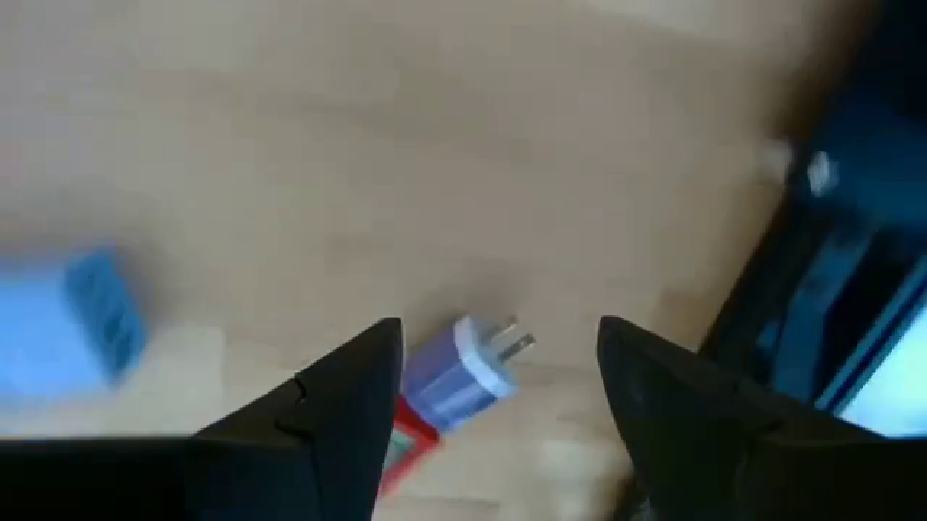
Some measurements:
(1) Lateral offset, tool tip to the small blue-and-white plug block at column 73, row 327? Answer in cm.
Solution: 13.4 centimeters left
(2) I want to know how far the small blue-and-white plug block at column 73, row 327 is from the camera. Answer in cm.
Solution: 14.7 centimeters
